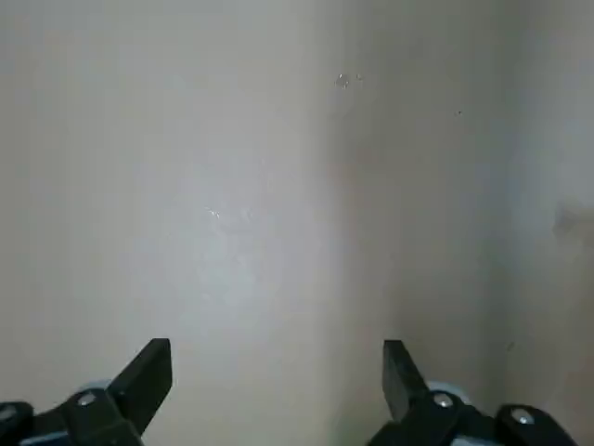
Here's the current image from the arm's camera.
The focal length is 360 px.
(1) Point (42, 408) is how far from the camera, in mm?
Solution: About 617 millimeters
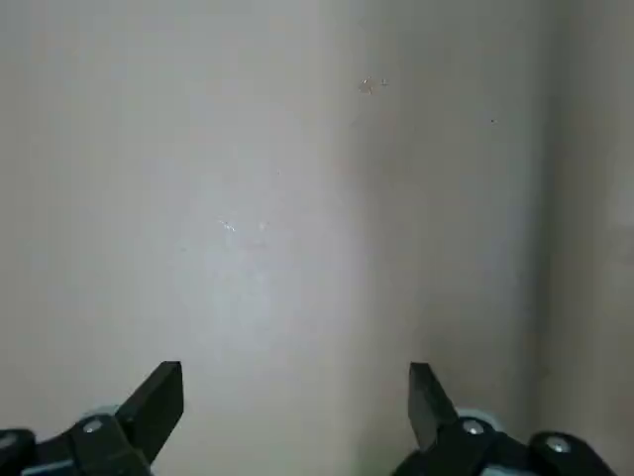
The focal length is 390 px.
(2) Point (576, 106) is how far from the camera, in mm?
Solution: About 518 millimeters
